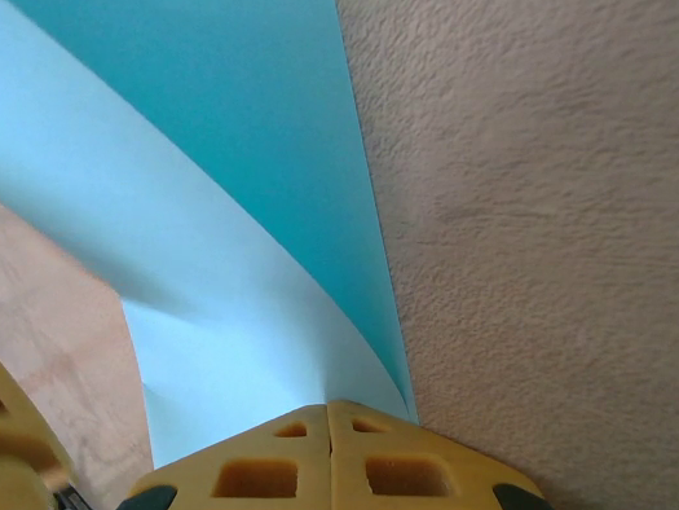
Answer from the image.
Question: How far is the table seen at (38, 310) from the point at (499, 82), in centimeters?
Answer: Estimated: 23.9 cm.

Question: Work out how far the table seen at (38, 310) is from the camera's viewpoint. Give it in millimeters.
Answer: Its depth is about 227 mm.

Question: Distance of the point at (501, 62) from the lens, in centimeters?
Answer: Roughly 4.4 cm from the viewpoint.

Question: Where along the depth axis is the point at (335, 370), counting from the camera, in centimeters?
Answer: Looks like 8.4 cm.

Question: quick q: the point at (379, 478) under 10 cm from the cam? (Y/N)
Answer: Y

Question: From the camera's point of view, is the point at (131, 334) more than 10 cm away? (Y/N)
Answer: Y

